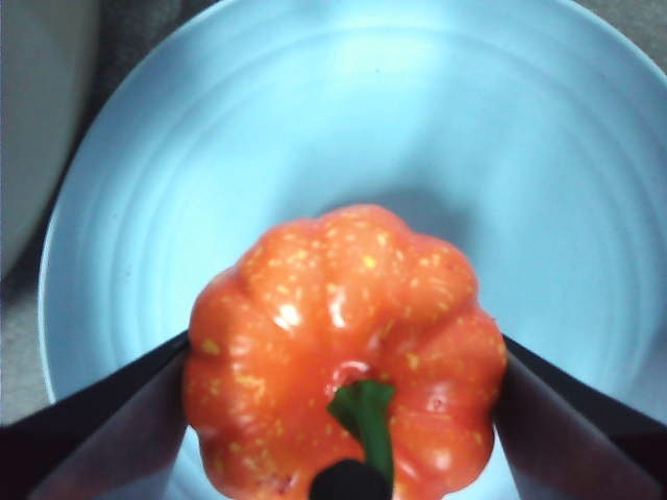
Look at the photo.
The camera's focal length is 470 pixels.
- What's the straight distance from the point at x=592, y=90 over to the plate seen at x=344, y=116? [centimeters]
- about 7.5 cm
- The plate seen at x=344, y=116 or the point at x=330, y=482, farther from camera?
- the plate seen at x=344, y=116
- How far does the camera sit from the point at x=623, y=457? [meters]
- about 0.082 m
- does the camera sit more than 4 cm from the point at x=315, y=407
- yes
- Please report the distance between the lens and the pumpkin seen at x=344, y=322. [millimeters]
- about 100 mm
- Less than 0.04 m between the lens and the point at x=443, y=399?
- no
